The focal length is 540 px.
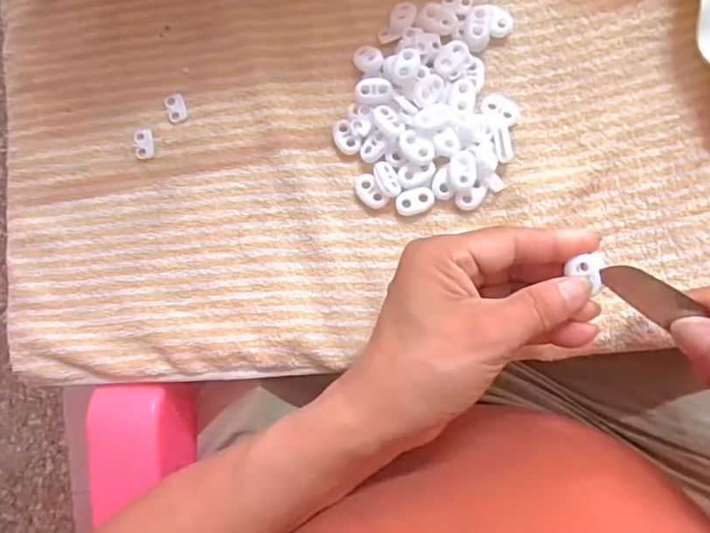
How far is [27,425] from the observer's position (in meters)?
0.838

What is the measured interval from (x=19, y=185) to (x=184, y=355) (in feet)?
0.536

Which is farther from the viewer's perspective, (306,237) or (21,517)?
(21,517)

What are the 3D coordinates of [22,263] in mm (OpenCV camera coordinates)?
(-220, -2, 336)

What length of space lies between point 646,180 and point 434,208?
0.119m

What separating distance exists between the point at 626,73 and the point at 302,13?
19.9 cm

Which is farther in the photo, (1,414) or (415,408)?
(1,414)

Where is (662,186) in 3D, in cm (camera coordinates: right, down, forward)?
(17.2, -4.5, 31.8)

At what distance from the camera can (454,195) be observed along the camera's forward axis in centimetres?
31.9

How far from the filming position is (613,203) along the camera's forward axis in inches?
12.59

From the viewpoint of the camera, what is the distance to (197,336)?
1.060 feet

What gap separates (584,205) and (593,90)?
2.68 inches

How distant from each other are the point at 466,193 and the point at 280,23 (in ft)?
0.540

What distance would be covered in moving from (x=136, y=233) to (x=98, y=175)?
0.050 m

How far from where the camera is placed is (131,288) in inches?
13.14

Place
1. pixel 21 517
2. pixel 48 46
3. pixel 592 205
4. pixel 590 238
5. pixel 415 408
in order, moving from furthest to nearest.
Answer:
pixel 21 517, pixel 48 46, pixel 592 205, pixel 590 238, pixel 415 408

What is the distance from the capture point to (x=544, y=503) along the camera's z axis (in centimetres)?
25.9

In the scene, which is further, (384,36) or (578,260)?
(384,36)

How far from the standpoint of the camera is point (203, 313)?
32.7 cm

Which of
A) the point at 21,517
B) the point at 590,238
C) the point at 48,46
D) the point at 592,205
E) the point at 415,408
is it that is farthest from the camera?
the point at 21,517

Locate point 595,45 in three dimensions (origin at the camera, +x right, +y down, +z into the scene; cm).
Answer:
(14.0, -12.9, 32.7)

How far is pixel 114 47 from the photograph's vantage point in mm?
354

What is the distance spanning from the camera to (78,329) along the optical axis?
1.093 ft
